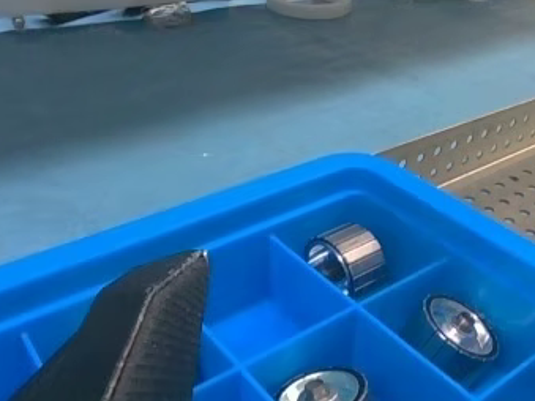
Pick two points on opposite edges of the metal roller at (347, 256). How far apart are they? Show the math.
Actual size: about 3.0 cm
Edges: (325, 234), (374, 283)
Apparent size = sqrt((374 - 325)^2 + (283 - 234)^2) = 69 px
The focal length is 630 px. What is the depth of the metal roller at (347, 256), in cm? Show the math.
Depth = focal length * actual size / apparent size = 630 * 3.0 / 69 = 27.4 cm
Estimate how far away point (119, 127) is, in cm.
40.7
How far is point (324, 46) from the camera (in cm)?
56.7
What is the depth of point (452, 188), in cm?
37.4
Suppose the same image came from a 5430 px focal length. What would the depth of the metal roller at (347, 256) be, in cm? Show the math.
Depth = focal length * actual size / apparent size = 5430 * 3.0 / 69 = 236.1 cm
